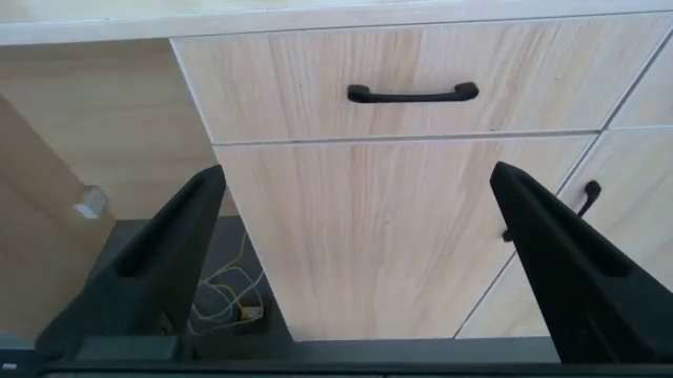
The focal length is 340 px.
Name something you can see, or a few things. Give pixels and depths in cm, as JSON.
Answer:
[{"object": "drawer", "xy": [409, 95], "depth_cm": 34.6}]

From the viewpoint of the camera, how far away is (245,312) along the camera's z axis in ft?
3.794

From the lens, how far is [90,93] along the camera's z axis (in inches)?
36.52

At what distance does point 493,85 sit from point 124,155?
44.69 inches

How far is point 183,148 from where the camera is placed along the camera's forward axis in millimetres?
1093

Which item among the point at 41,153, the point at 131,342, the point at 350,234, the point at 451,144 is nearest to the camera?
the point at 131,342

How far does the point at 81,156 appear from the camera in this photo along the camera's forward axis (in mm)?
1110

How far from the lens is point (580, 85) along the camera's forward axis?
358mm

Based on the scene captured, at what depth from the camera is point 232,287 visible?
3.961ft

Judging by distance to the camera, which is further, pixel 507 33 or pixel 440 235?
pixel 440 235

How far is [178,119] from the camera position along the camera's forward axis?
1002 millimetres

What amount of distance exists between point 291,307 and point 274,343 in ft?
1.148

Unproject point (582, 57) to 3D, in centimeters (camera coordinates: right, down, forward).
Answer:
(23.9, -12.8, 33.2)

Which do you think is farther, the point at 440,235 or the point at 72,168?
the point at 72,168

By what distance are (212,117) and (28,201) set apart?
1013mm

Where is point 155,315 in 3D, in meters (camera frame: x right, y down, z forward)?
(-0.039, 0.027, 0.074)

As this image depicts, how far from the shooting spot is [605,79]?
354mm

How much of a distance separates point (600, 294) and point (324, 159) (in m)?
0.361
